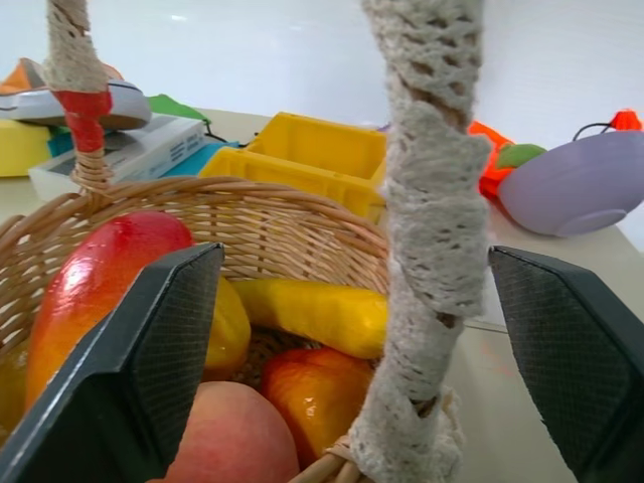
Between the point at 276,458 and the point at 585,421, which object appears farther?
the point at 276,458

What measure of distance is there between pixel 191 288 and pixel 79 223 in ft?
0.542

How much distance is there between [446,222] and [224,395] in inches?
4.60

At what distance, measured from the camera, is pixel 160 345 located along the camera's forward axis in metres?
0.065

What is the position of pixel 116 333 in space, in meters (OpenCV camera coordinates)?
(-0.031, 0.014, 0.061)

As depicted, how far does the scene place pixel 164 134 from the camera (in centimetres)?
46.0

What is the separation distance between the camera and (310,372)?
0.625 ft

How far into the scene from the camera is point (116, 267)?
0.164 meters

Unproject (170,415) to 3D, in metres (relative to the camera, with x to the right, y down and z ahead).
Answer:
(-0.025, 0.030, 0.068)

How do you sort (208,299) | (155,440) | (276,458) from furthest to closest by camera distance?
(276,458) → (208,299) → (155,440)

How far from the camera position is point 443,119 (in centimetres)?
6.9

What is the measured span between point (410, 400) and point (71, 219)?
0.645 ft

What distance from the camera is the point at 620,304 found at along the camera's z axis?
0.066m

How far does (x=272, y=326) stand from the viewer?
0.782 ft

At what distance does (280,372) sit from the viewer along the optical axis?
0.646 feet

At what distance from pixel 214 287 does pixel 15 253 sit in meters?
0.146

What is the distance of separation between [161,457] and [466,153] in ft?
0.246

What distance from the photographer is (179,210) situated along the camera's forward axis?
0.244 meters

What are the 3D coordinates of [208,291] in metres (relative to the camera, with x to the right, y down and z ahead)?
(-0.025, 0.012, 0.092)

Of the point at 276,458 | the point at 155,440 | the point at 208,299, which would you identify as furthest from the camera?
the point at 276,458

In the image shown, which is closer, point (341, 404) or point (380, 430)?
point (380, 430)

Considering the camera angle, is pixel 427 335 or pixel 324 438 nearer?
pixel 427 335
